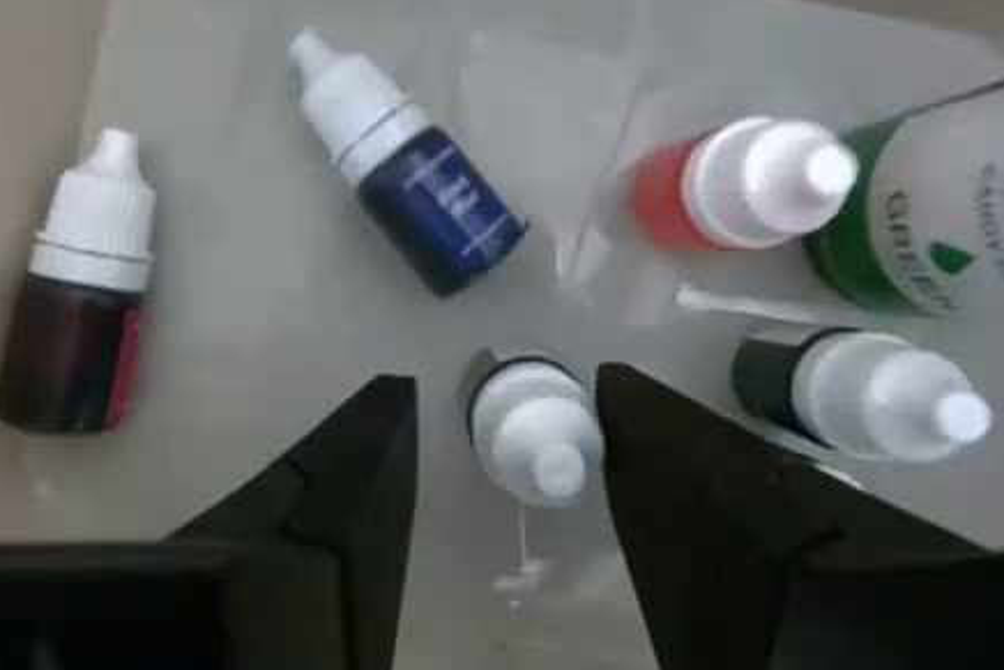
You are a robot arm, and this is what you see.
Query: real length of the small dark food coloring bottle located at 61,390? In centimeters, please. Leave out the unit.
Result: 4.9
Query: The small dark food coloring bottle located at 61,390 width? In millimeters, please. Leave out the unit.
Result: 17
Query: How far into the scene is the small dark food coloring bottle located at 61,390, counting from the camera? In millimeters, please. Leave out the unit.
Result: 115
